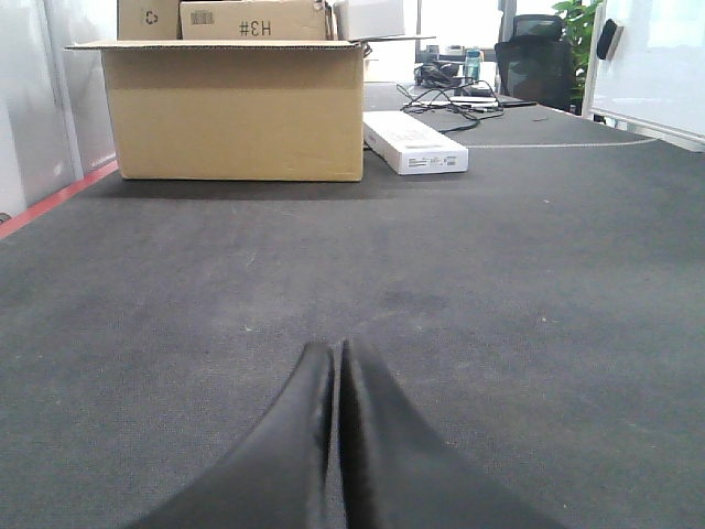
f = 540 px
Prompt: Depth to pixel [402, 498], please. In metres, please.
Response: Close to 0.064 m.

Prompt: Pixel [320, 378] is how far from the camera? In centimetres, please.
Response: It's about 9.9 cm away.

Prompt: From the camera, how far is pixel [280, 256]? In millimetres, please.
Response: 670 mm or so.

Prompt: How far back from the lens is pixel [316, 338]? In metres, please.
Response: Roughly 0.485 m.

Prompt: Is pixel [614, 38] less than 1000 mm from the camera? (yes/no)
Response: No

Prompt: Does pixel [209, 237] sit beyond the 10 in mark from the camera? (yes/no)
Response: Yes

